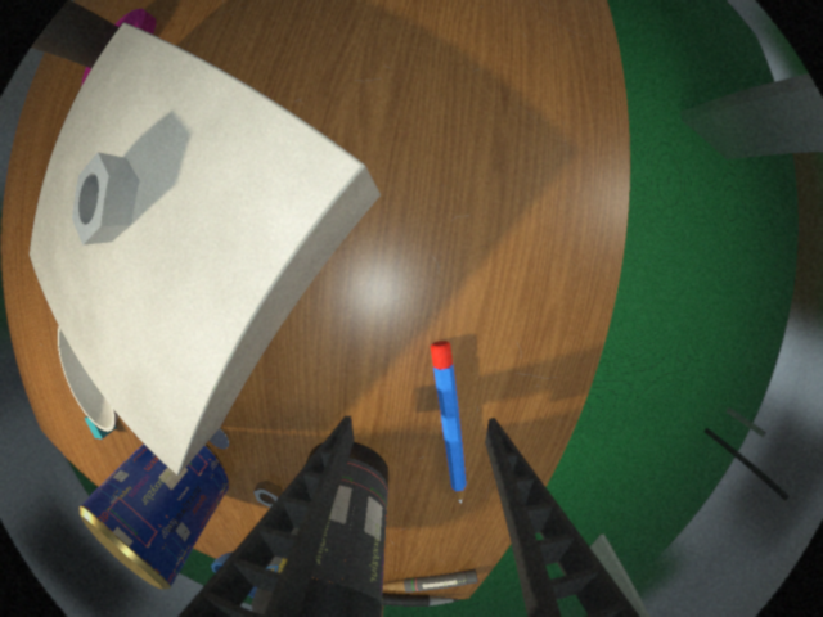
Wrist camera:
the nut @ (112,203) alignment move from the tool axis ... Left 4.4 inches and up 4.4 inches.
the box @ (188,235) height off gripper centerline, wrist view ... Up 3.7 inches.
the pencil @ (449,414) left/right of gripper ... Right.
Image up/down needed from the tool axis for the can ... Down.
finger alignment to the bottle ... Left 1.1 inches and down 1.1 inches.
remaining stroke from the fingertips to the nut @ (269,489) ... 0.4 inches.
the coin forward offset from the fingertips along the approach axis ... 0.5 inches.
